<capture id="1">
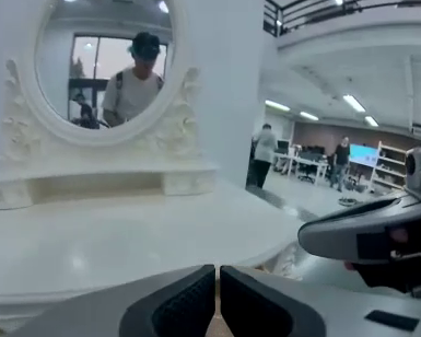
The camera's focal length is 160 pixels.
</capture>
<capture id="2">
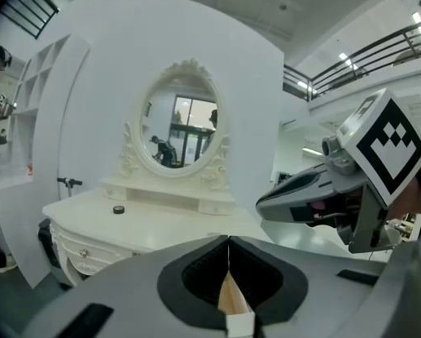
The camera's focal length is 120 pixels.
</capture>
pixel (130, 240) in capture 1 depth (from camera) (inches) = 10.9
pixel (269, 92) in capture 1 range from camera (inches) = 169.7
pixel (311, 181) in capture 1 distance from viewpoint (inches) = 177.4
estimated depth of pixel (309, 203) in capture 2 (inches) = 3.6
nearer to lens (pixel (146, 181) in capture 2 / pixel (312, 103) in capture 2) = pixel (146, 181) in capture 2
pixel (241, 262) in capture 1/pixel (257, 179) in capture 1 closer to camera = pixel (241, 262) in capture 1
